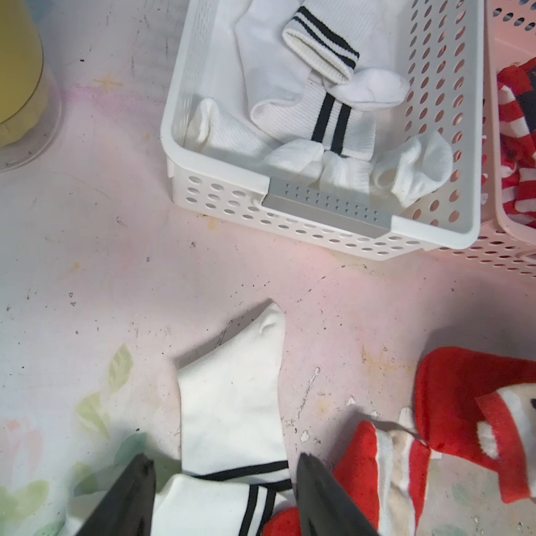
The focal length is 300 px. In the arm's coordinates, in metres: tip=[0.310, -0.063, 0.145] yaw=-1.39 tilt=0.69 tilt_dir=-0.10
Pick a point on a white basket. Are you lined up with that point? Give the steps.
White basket: pixel (437, 28)
Spot straight below the gripper: (188, 395)
Offset right in the picture ≈ 0.211 m
Offset up in the picture ≈ 0.293 m
Picture right, in the arm's axes = (cos(yaw), sin(yaw)) = (cos(-1.39), sin(-1.39)) = (0.180, -0.984)
Picture up, in the arm's axes = (-sin(yaw), cos(yaw)) = (0.984, 0.180)
Move = offset right × picture right + offset up × picture up = 0.211 × (0.180, -0.984) + 0.293 × (0.984, 0.180) = (0.326, -0.155) m
New position = tip + move = (0.310, -0.063) + (0.326, -0.155) = (0.636, -0.218) m
Length of the move = √(0.326² + (-0.155)²) = 0.361 m
Lined up (within 0.02 m)? 0.361 ≥ 0.02, so no
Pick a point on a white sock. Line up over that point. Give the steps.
White sock: pixel (413, 170)
Spot straight below the gripper: (188, 395)
Offset right in the picture ≈ 0.160 m
Offset up in the picture ≈ 0.154 m
Picture right, in the arm's axes = (cos(yaw), sin(yaw)) = (cos(-1.39), sin(-1.39)) = (0.180, -0.984)
Picture up, in the arm's axes = (-sin(yaw), cos(yaw)) = (0.984, 0.180)
Move = offset right × picture right + offset up × picture up = 0.160 × (0.180, -0.984) + 0.154 × (0.984, 0.180) = (0.180, -0.130) m
New position = tip + move = (0.310, -0.063) + (0.180, -0.130) = (0.490, -0.193) m
Length of the move = √(0.180² + (-0.130)²) = 0.222 m
Lined up before moving (within 0.02 m)? 0.222 ≥ 0.02, so no
